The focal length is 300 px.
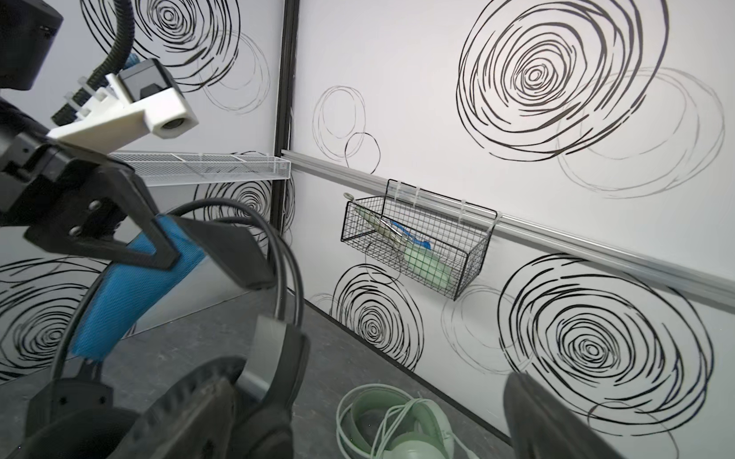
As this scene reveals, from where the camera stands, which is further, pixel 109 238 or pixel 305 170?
pixel 305 170

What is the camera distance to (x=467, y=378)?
719 mm

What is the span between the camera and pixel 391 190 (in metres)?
0.718

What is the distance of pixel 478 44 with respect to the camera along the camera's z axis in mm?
586

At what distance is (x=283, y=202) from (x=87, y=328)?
0.817 m

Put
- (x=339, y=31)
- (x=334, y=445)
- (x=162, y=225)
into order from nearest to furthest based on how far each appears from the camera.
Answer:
(x=162, y=225) < (x=334, y=445) < (x=339, y=31)

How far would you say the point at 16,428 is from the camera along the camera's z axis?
49.2cm

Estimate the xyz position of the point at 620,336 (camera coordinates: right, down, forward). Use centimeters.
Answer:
(44.9, 17.7, 53.4)

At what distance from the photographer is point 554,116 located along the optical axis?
1.750 feet

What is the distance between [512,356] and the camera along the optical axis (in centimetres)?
65.3

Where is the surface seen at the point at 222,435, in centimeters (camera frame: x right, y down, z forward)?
(-4.2, 5.6, 8.8)

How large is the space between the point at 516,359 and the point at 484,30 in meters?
0.640

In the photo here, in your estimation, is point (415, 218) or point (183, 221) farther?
point (415, 218)

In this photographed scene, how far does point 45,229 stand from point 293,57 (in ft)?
2.721

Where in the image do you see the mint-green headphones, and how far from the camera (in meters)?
[411, 453], 0.475 meters

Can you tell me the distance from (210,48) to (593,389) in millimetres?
1083

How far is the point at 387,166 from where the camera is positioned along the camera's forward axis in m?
0.764

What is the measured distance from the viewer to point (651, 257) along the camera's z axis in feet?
1.590
